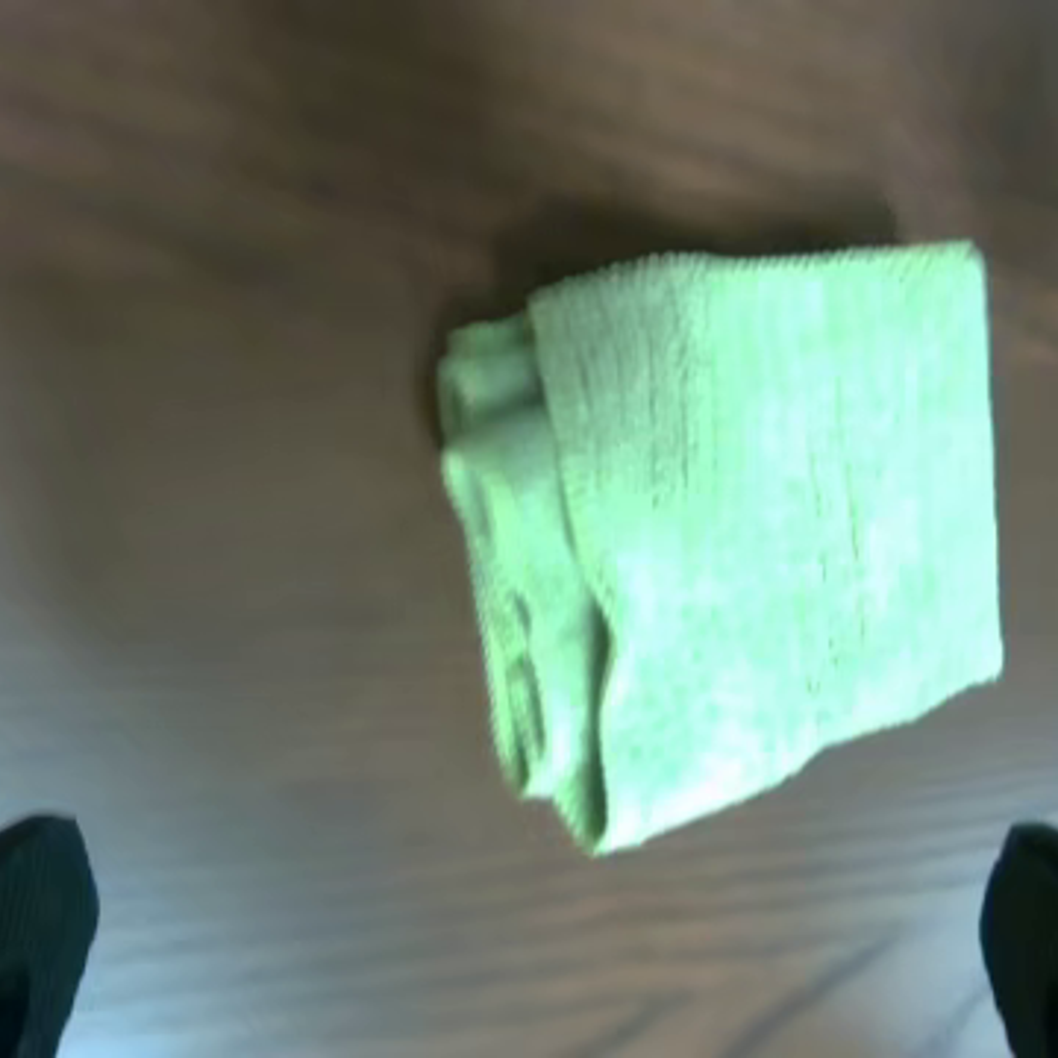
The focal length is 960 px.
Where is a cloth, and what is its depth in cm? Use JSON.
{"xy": [721, 412], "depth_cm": 21.2}
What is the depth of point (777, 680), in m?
0.224
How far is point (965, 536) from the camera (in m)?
0.249
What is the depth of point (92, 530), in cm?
19.0
